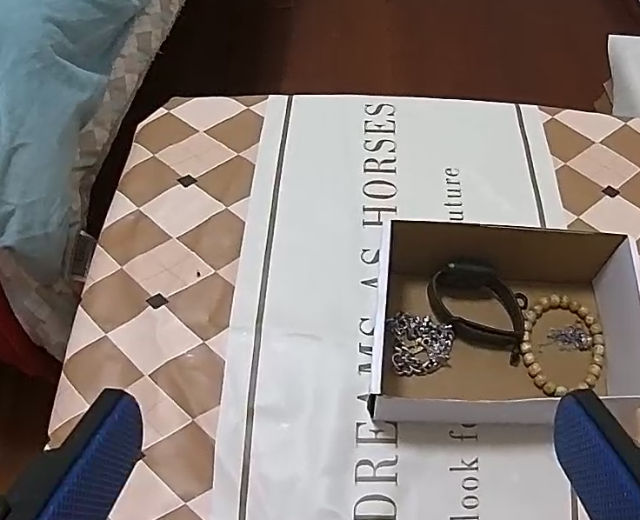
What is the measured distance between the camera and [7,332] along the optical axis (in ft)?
1.754

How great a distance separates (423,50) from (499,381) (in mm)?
1044

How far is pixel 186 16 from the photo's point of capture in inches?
52.68

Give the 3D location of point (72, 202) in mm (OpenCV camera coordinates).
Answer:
(-230, -52, 455)

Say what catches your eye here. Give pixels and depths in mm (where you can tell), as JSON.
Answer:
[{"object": "checkered tablecloth", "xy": [185, 260], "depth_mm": 423}, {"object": "silver chain", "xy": [417, 344]}]

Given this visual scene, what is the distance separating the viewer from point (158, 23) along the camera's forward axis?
2.107ft

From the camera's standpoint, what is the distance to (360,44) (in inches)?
48.23

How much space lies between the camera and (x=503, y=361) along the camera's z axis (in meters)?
0.362

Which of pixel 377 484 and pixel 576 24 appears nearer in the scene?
pixel 377 484

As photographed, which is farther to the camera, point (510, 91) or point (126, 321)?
point (510, 91)

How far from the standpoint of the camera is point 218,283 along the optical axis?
0.411 meters

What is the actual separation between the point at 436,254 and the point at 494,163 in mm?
136

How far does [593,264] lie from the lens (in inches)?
14.33

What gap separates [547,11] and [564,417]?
150.2 cm

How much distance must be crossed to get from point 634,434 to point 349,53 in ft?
3.597

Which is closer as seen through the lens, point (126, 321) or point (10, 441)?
point (126, 321)

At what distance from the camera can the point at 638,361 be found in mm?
298

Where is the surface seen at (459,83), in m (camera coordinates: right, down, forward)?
(0.317, -0.401, 1.142)
